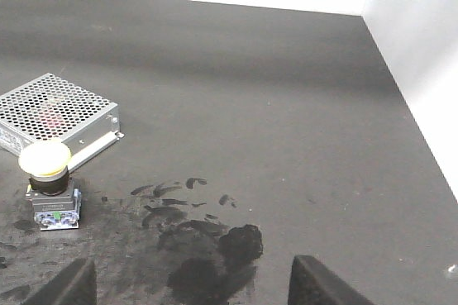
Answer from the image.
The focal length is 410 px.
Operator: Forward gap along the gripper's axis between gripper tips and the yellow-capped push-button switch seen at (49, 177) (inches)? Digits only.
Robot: 7.9
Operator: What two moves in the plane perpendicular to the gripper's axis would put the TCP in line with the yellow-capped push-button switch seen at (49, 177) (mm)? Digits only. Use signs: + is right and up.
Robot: (-110, -39)
